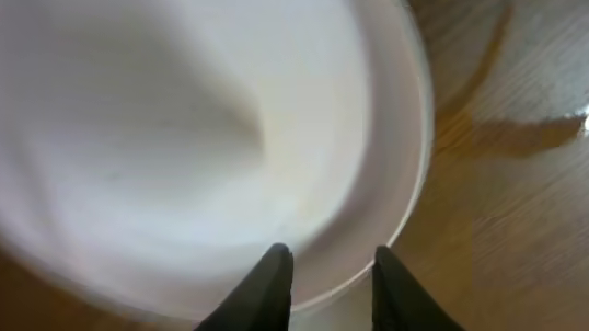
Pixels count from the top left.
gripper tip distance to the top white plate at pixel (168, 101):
10.4 centimeters
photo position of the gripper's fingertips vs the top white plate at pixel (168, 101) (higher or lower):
lower
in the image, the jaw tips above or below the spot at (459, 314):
above
